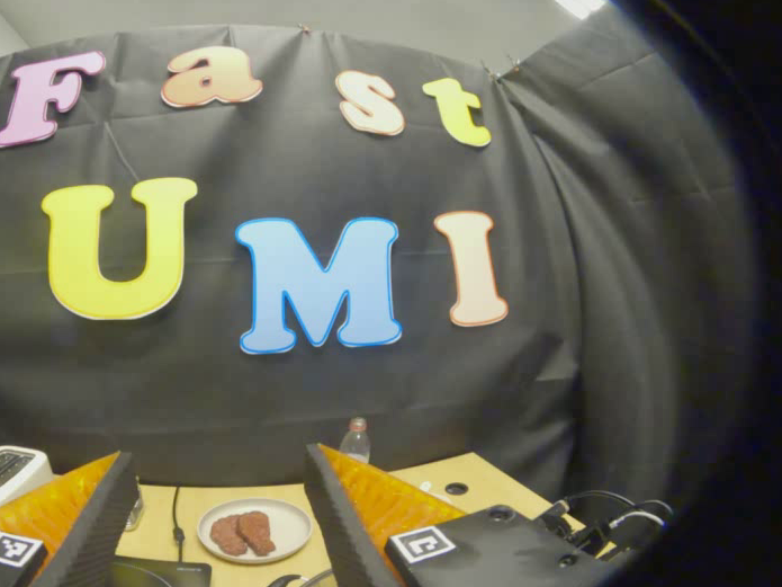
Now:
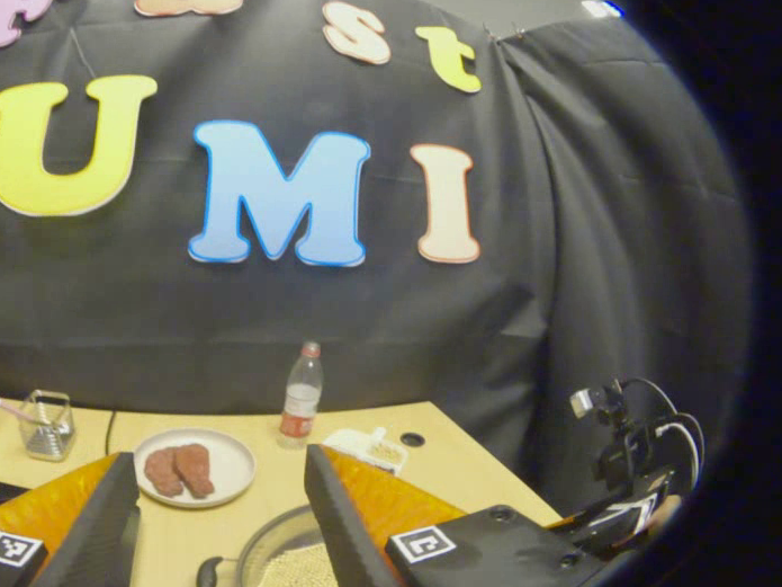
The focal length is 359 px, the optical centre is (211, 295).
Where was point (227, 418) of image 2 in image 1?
[285, 487]
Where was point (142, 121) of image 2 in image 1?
[187, 224]
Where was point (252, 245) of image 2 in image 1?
[298, 335]
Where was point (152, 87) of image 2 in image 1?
[192, 189]
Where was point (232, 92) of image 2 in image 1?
[264, 186]
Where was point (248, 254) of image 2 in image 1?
[294, 343]
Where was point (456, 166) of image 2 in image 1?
[478, 229]
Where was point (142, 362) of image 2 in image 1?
[204, 443]
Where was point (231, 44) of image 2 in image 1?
[257, 134]
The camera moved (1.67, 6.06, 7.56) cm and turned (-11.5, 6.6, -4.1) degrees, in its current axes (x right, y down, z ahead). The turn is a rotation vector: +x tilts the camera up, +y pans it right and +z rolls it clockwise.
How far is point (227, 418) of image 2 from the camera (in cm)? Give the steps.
Match in image 1: (285, 487)
Lens distortion: too large to triangulate
Estimated depth ≈ 74.8 cm
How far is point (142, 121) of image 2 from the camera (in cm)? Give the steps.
Match in image 1: (187, 224)
Lens distortion: too large to triangulate
Estimated depth ≈ 61.3 cm
